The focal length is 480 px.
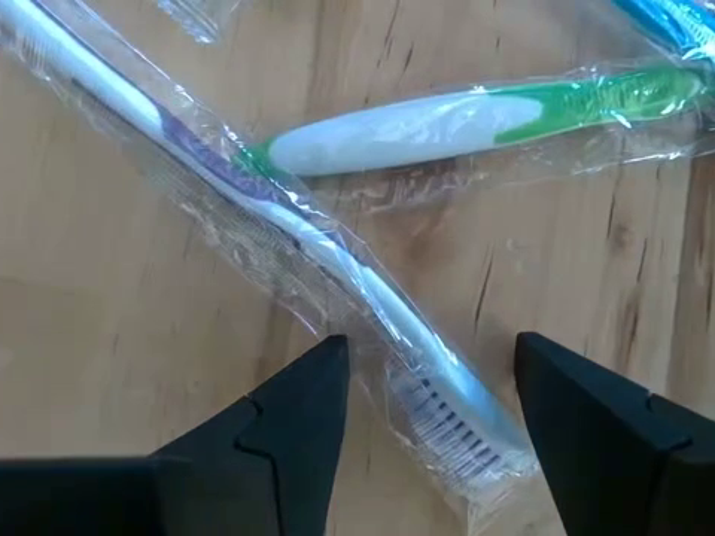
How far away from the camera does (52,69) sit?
0.12 meters

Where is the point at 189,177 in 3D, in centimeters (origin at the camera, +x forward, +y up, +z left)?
(11.5, 2.1, 3.9)

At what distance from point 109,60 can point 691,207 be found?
0.471 ft

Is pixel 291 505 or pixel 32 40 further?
pixel 32 40

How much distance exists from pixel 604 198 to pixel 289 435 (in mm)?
89

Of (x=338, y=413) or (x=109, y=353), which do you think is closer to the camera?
(x=338, y=413)

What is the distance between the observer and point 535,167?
11.1cm

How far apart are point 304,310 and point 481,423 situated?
46mm

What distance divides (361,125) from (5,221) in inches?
3.34

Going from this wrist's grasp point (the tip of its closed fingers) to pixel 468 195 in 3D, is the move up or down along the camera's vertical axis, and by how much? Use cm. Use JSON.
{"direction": "up", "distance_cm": 3.5}

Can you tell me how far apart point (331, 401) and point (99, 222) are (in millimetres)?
71

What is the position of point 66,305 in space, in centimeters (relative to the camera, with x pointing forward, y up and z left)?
(11.3, -0.9, 6.5)

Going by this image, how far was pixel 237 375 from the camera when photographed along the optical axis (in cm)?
10.9

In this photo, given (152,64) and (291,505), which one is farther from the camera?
(152,64)

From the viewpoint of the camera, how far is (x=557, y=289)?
10.7 cm

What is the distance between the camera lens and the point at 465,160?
0.11m

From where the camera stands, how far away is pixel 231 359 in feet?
0.36

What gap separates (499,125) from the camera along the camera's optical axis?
107 millimetres

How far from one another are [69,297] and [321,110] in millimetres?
71

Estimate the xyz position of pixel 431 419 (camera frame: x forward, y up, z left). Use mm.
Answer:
(104, -33, -16)

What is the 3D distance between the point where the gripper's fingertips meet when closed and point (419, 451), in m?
0.02

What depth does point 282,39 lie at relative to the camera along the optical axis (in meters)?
0.12

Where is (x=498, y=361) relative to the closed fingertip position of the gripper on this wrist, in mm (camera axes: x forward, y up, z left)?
(-2, -2, -13)

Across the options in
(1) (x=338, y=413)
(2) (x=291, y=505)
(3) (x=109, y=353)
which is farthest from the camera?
(3) (x=109, y=353)

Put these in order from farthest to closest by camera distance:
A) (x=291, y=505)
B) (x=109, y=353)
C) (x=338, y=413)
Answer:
(x=109, y=353)
(x=338, y=413)
(x=291, y=505)

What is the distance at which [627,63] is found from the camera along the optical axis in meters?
0.11

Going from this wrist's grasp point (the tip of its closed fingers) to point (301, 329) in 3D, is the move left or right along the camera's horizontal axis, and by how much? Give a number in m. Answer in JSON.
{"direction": "left", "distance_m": 0.031}
